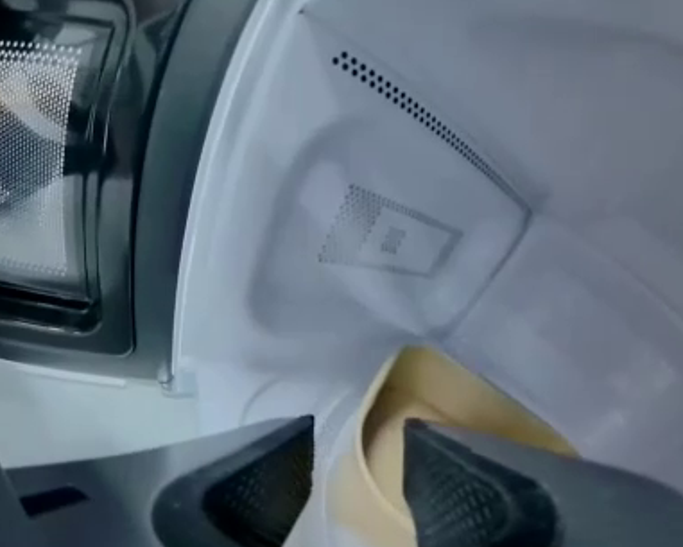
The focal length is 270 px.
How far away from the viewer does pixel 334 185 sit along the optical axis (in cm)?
14.9

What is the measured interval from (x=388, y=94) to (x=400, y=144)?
0.03 meters

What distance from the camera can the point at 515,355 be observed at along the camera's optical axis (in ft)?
0.73

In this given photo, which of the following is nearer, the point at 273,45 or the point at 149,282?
the point at 273,45

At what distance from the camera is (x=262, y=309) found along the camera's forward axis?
15.4 cm

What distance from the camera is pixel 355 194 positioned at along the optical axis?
16.1cm

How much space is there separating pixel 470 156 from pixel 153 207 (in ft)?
0.56

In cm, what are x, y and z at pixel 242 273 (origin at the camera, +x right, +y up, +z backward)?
(-4.7, 0.0, -12.6)

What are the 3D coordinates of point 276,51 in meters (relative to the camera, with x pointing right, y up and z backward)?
(-0.022, 0.075, -0.076)

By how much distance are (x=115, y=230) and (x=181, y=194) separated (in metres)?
0.04

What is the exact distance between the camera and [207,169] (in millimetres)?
98

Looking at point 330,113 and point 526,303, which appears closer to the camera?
point 330,113

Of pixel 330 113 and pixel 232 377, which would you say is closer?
pixel 330 113

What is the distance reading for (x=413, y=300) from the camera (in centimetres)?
25.3

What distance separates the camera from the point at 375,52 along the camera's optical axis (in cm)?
8.6

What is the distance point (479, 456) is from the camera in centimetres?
6.4

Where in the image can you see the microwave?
(640, 185)

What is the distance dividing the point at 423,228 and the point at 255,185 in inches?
5.86
